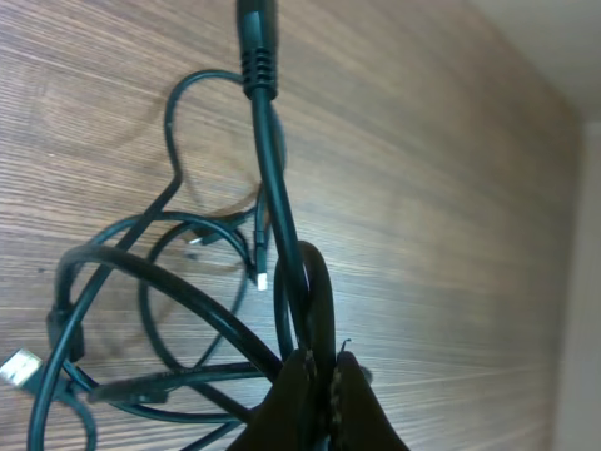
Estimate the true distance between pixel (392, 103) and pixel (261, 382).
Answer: 32.0 centimetres
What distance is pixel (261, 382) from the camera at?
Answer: 36.4 centimetres
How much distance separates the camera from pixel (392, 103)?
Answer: 44.8 centimetres
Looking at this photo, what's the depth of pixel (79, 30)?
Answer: 26.8 centimetres
